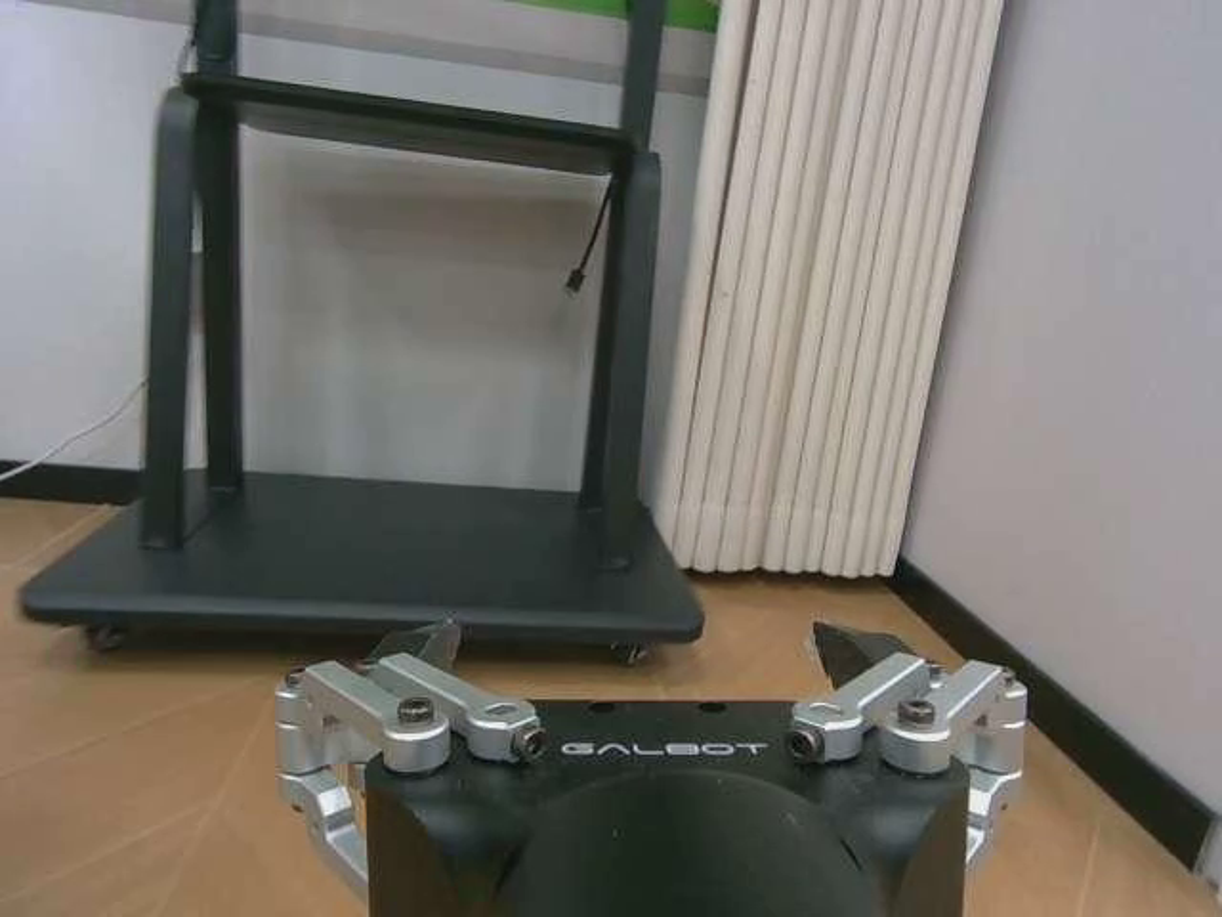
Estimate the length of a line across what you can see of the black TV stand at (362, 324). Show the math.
Actual size ≈ 55.0 cm
Edges: (362, 96), (362, 629)
Size in pixels = 629 - 96 = 533 px
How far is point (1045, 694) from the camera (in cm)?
84.9
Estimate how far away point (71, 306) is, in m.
1.078
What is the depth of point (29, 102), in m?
1.003
